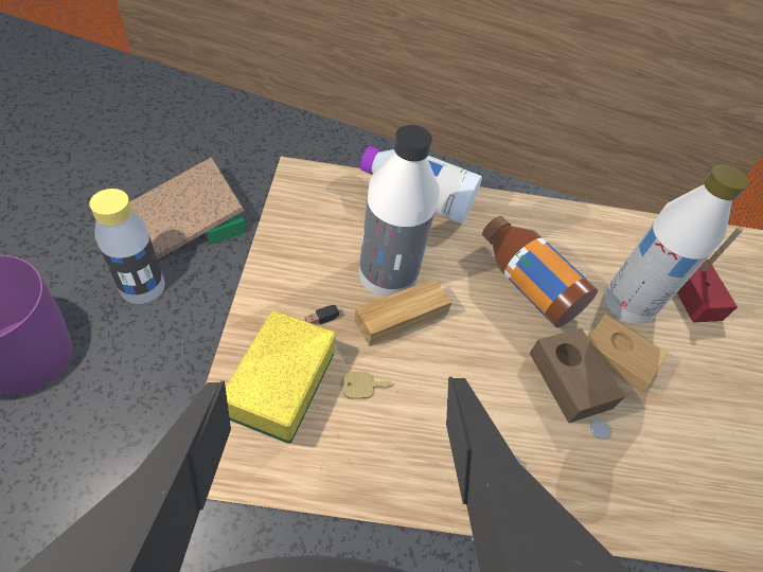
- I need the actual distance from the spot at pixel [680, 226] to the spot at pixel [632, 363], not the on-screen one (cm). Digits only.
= 13.8
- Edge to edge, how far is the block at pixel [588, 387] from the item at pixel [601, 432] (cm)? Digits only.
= 0.5
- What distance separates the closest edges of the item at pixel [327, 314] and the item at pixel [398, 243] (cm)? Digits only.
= 4.3
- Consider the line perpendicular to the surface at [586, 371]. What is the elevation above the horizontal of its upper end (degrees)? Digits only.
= 90
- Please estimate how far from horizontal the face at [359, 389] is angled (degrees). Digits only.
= 0
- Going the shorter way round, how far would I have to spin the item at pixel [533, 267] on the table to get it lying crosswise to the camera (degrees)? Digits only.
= 55
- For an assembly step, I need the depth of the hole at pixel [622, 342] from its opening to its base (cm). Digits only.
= 0.5
